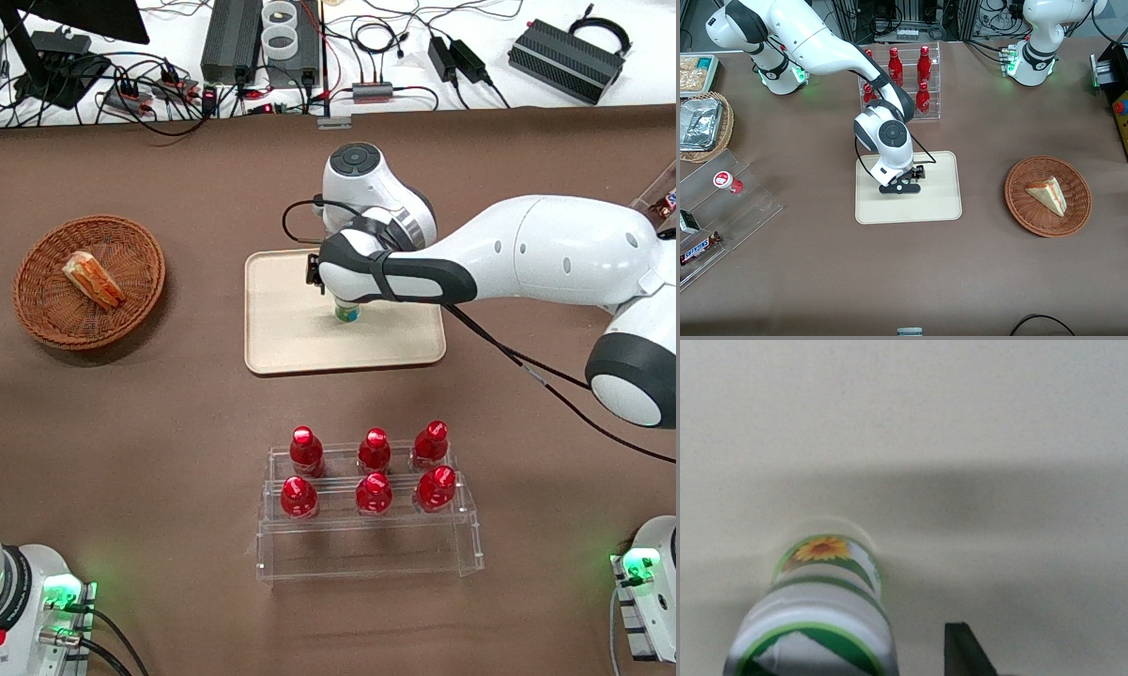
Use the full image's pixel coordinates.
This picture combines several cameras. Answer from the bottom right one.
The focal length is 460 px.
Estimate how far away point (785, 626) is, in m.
0.131
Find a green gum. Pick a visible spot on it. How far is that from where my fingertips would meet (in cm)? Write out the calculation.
Where the fingertips would meet: pixel (812, 627), depth: about 15.5 cm
Green gum: pixel (816, 653), depth: about 13.1 cm
Forward = object depth - fingertip depth = 13.1 - 15.5 = -2.4 cm
Right of the fingertips: about 0.3 cm
Down from the fingertips: about 0.0 cm
Distance = sqrt(forward^2 + right^2 + down^2) = sqrt((-2.4)^2 + 0.3^2 + 0.0^2) = 2.4 cm
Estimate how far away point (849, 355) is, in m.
0.203
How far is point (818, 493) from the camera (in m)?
0.212
